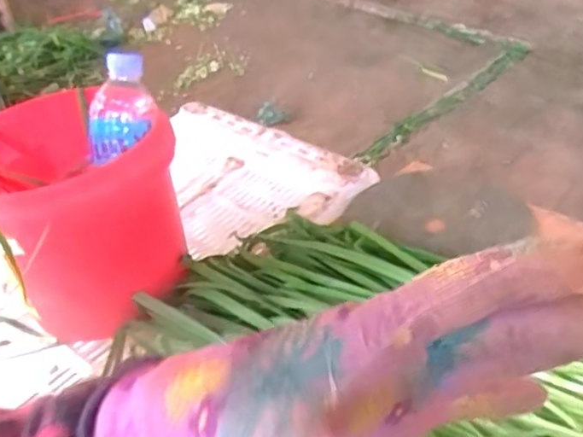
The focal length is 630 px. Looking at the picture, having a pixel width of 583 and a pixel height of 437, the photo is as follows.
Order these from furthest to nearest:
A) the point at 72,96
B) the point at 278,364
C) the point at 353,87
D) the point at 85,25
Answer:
the point at 85,25 → the point at 353,87 → the point at 72,96 → the point at 278,364

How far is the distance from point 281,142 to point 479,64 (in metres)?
1.162

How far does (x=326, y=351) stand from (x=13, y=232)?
1.437 feet

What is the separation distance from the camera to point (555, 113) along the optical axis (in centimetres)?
150.3

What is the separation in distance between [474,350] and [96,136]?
18.48 inches

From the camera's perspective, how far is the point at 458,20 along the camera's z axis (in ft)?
7.236

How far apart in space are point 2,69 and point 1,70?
1.1 cm

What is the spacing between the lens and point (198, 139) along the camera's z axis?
93.5cm

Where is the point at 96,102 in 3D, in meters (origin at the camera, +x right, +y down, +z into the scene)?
(-0.185, -0.111, 0.600)

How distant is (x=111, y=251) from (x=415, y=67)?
4.599 ft

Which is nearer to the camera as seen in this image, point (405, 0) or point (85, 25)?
point (405, 0)

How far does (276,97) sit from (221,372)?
1.642 meters

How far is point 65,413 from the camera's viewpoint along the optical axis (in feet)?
0.738

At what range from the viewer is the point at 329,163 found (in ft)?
2.779

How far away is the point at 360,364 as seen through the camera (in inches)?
7.50

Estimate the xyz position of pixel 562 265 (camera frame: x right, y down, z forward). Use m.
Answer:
(0.087, 0.015, 0.200)

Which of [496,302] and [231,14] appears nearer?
[496,302]

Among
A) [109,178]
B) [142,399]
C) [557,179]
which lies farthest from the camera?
[557,179]

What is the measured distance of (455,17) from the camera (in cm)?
222.0

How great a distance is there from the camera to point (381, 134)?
64.51 inches

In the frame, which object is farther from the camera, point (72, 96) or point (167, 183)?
point (72, 96)

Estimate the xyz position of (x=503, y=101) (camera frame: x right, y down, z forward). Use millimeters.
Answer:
(559, -308, 1619)

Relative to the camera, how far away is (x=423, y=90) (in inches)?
68.99
